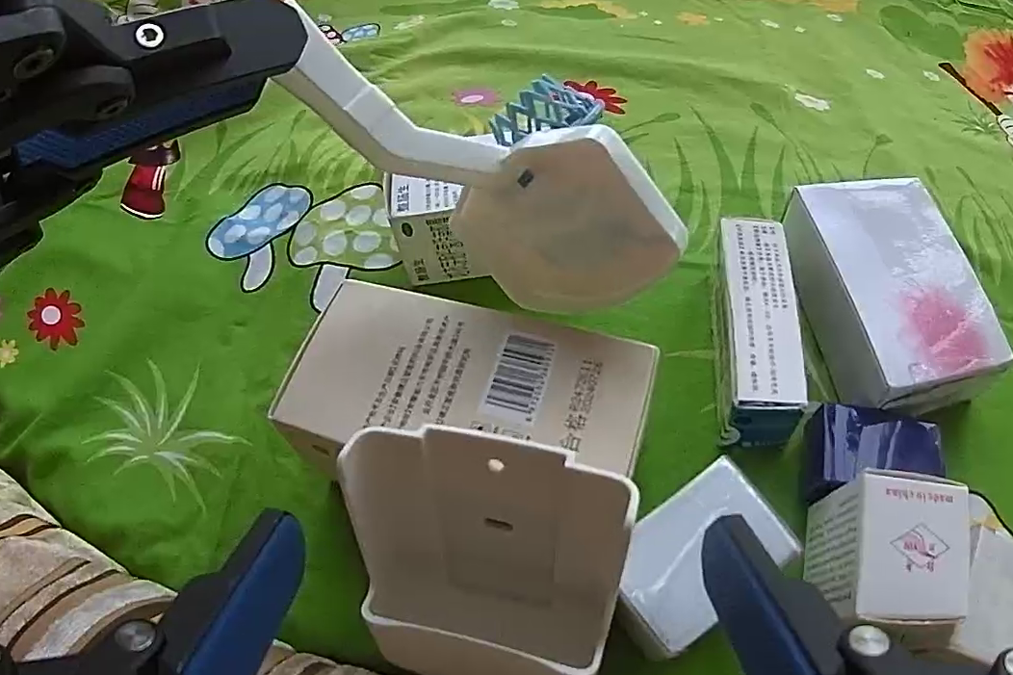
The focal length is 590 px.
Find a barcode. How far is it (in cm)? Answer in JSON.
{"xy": [517, 376], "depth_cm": 15.2}
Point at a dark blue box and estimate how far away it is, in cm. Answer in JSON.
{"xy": [867, 444], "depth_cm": 15.9}
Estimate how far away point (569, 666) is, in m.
0.130
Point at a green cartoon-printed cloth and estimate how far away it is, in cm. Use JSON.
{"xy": [688, 73], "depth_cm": 29.3}
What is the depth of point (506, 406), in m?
0.149
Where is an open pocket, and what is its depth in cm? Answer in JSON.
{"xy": [486, 564], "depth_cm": 14.3}
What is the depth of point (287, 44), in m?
0.105
